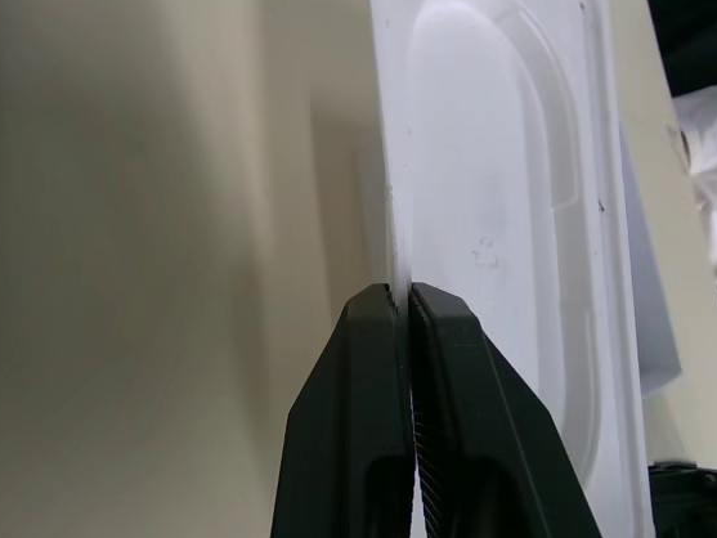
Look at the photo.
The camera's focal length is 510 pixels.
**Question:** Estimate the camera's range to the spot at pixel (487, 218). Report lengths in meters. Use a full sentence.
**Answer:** The spot at pixel (487, 218) lies at roughly 0.142 meters from the camera.

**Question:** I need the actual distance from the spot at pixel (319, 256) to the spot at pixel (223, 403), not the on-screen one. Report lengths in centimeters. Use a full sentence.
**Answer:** The Euclidean distance from the spot at pixel (319, 256) to the spot at pixel (223, 403) measures 5.6 centimeters.

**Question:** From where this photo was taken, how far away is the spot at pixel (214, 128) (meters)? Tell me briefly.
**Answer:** The depth of the spot at pixel (214, 128) is 0.148 meters.

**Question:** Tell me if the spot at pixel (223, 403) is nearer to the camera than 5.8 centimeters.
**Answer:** No

